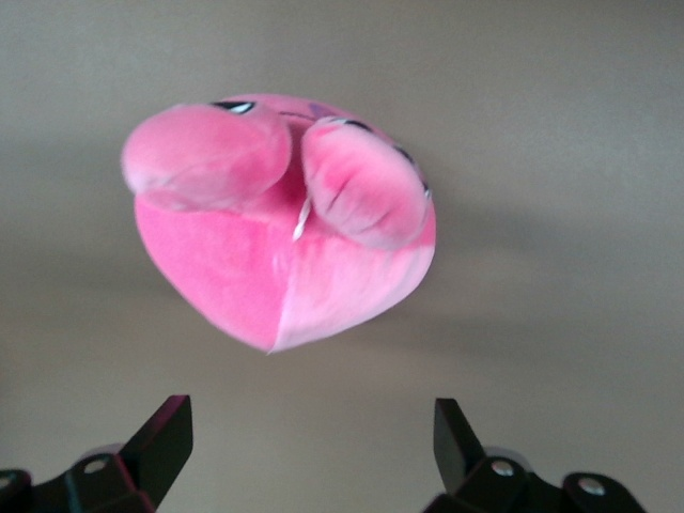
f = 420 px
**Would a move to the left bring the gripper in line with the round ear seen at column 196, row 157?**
yes

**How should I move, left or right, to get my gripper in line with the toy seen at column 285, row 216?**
left

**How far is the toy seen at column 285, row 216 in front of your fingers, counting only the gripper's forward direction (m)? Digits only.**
0.021

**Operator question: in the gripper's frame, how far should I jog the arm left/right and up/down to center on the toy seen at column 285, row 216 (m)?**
0.014 left / 0.076 up

